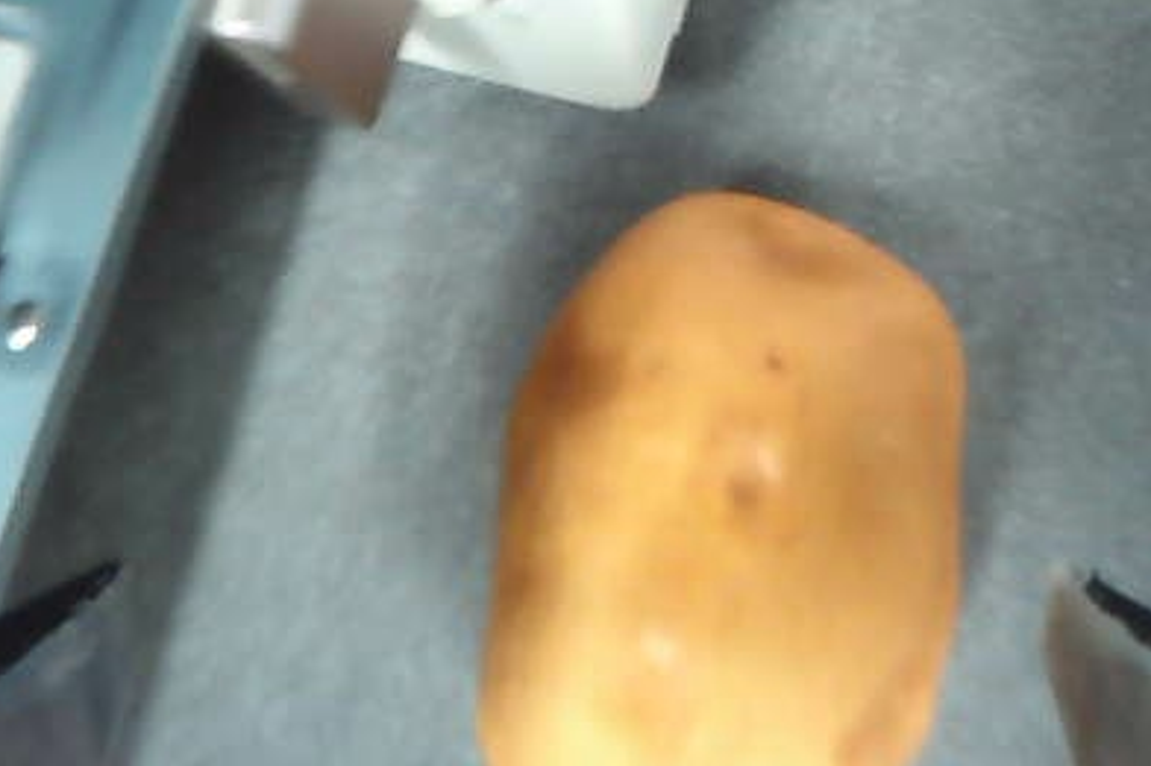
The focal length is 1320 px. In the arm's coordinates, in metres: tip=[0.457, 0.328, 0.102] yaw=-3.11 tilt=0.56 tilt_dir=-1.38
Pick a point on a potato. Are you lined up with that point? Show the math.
Potato: pixel (729, 532)
Going straight down, the gripper lands at: (636, 594)
Gap right in the picture ≈ 0.011 m
Gap up in the picture ≈ 0.008 m
Picture right, in the arm's axes = (cos(yaw), sin(yaw)) = (cos(-3.11), sin(-3.11)) = (-1.000, -0.032)
Picture up, in the arm's axes = (-sin(yaw), cos(yaw)) = (0.032, -1.000)
Move = gap right × picture right + gap up × picture up = 0.011 × (-1.000, -0.032) + 0.008 × (0.032, -1.000) = (-0.011, -0.008) m
Target = tip + move = (0.457, 0.328) + (-0.011, -0.008) = (0.446, 0.320) m
Length of the move = √((-0.011)² + (-0.008)²) = 0.014 m
Lined up (within 0.02 m)? 0.014 < 0.02, so yes
